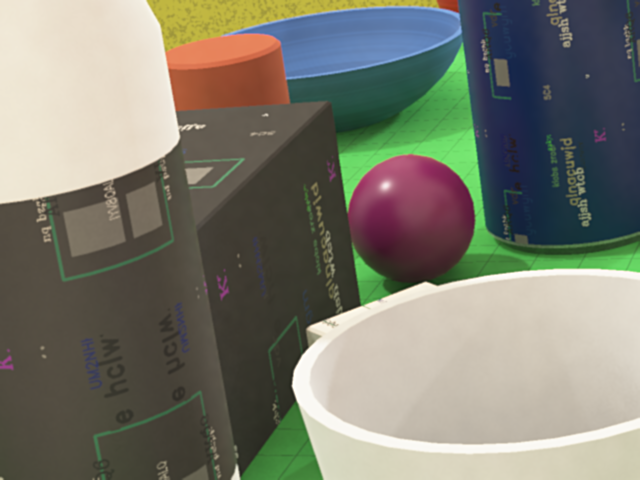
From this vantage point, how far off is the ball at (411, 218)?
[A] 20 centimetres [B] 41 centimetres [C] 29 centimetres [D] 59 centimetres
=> [D] 59 centimetres
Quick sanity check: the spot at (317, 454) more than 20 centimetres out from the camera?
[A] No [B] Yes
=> [B] Yes
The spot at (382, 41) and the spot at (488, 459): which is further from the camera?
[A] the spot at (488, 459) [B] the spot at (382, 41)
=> [B] the spot at (382, 41)
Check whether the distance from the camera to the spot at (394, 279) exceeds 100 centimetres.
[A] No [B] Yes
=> [A] No
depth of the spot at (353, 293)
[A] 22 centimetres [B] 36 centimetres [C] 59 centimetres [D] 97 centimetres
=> [C] 59 centimetres
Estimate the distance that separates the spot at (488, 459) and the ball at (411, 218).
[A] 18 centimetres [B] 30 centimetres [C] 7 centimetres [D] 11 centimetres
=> [B] 30 centimetres
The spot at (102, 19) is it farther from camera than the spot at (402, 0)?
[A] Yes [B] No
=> [B] No
